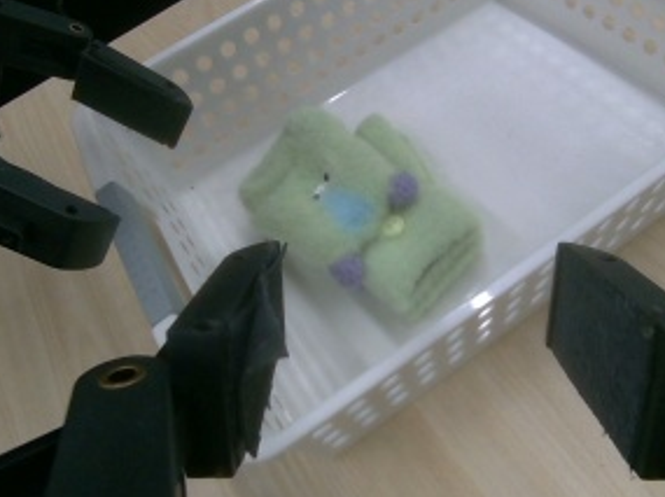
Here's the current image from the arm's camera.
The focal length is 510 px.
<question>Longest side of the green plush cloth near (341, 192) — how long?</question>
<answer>Roughly 11.4 centimeters.</answer>
